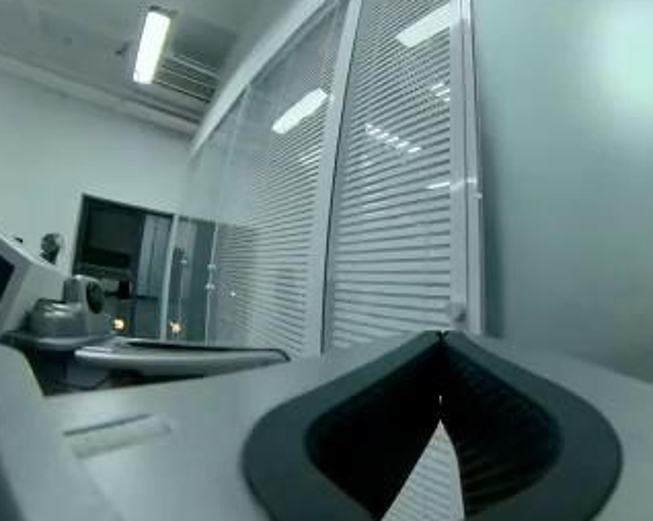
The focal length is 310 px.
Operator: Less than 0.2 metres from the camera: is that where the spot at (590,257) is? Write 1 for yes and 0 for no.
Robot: 0
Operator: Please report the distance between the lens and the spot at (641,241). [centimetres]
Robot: ~23.3 centimetres
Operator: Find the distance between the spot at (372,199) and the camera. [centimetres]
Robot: ~67.4 centimetres
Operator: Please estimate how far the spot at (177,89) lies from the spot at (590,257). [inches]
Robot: ~180.5 inches
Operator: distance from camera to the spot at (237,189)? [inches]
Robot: ~64.7 inches
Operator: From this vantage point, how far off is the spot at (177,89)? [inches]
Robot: ~144.9 inches
